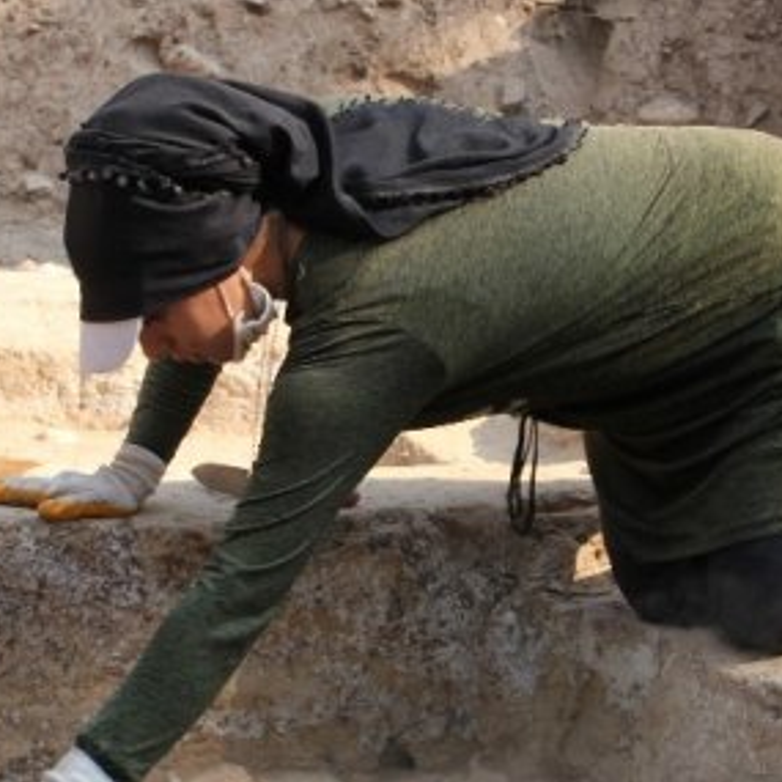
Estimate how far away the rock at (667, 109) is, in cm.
780.1
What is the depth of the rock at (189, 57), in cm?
750.8
